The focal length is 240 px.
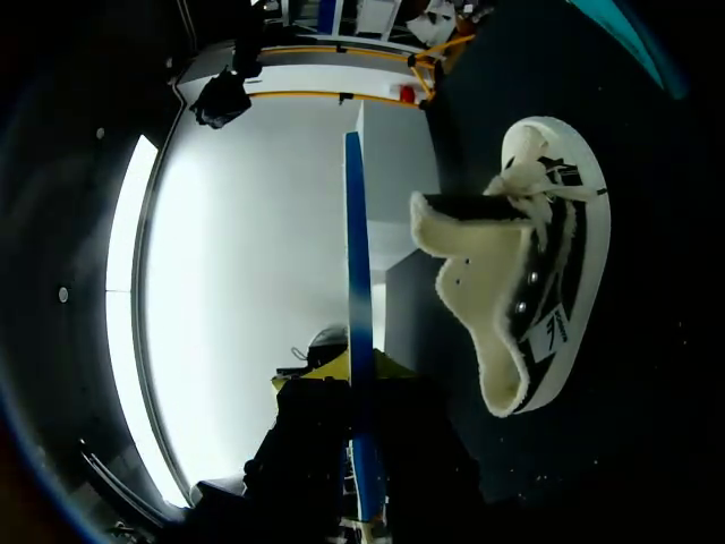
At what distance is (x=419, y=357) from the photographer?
46.5cm

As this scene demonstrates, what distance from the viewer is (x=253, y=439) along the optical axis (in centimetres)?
129.5

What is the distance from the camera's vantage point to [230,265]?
1.461 metres

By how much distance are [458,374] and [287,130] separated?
2.039 meters

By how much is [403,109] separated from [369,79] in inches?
73.38

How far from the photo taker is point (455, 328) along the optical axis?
13.24 inches

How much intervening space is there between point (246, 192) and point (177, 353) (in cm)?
130.9

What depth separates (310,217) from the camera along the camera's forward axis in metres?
1.614

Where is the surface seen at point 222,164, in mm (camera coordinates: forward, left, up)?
(1540, 1128, 836)

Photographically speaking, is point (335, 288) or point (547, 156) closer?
point (547, 156)

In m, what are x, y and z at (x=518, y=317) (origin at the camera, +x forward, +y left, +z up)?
(0.115, -0.088, -0.028)

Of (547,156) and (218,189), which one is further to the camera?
(218,189)

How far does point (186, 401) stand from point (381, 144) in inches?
79.47

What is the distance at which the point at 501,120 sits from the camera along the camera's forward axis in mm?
215

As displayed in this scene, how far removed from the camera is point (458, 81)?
0.949 ft

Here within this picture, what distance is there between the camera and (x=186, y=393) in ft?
4.067

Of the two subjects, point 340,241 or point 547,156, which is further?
point 340,241

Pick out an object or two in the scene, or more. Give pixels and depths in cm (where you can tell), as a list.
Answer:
- white shoe (545, 285): 11.4 cm
- thin blue insole (356, 228)
